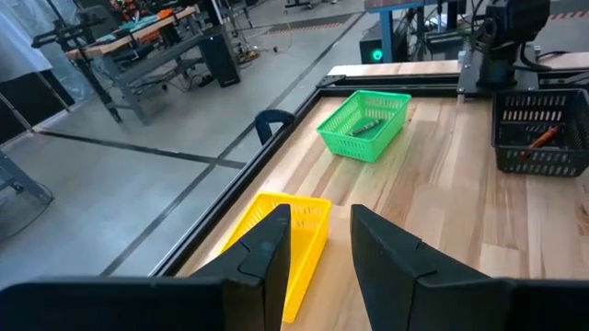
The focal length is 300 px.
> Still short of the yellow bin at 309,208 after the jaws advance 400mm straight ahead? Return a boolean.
false
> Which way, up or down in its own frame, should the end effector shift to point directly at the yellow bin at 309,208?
down
